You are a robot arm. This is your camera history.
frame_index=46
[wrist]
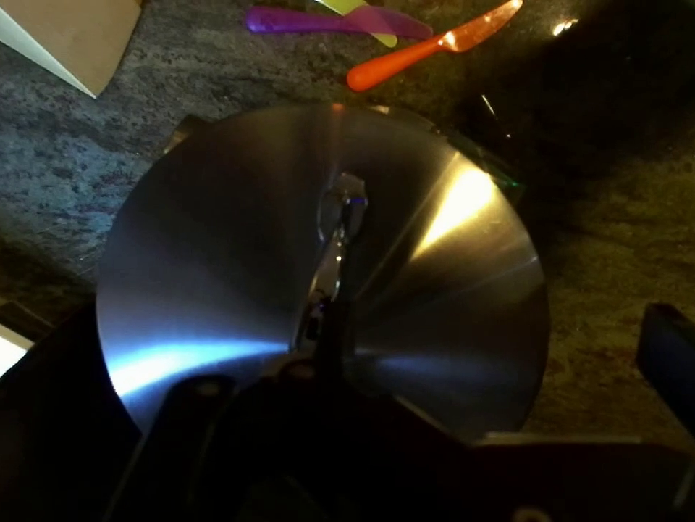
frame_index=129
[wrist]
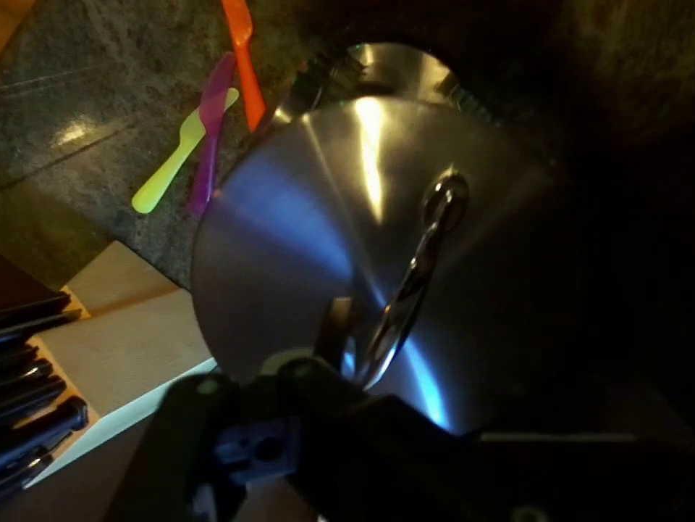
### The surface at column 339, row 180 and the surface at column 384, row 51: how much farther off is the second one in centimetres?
26.3

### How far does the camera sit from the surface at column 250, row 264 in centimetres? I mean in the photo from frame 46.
20.7

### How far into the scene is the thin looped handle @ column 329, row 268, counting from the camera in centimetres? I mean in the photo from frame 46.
19.2

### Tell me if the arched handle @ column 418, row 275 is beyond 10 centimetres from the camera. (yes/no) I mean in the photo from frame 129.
yes

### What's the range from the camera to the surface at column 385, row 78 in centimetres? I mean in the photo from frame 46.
49.4

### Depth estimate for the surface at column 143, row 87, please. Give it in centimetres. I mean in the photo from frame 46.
52.7

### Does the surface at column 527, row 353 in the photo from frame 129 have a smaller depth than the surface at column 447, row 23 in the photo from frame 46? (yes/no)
yes

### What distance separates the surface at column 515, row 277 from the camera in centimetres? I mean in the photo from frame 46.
20.1

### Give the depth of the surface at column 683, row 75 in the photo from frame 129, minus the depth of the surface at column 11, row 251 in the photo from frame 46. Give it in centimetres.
-9.7

